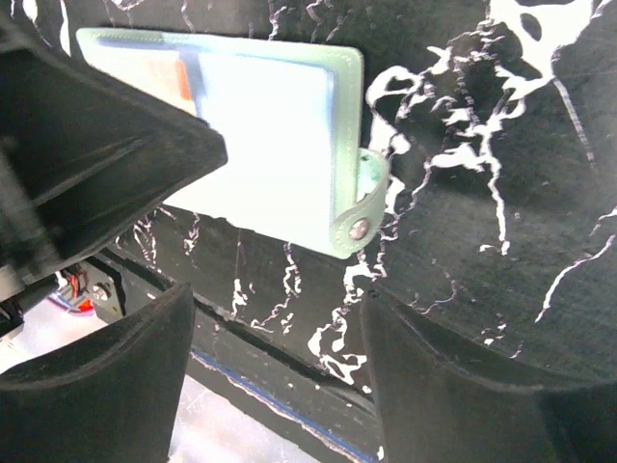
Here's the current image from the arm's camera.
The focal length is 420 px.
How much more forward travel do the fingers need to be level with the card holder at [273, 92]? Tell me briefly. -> The approach-axis offset between the TCP and the card holder at [273, 92] is 8.2 cm.
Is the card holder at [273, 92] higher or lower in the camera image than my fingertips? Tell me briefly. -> In the camera image, the card holder at [273, 92] appears higher than the fingertips.
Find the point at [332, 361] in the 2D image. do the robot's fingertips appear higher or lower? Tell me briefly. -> In the 2D image, the robot's fingertips appear higher than the point at [332, 361].
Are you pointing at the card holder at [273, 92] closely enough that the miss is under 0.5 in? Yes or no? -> No.
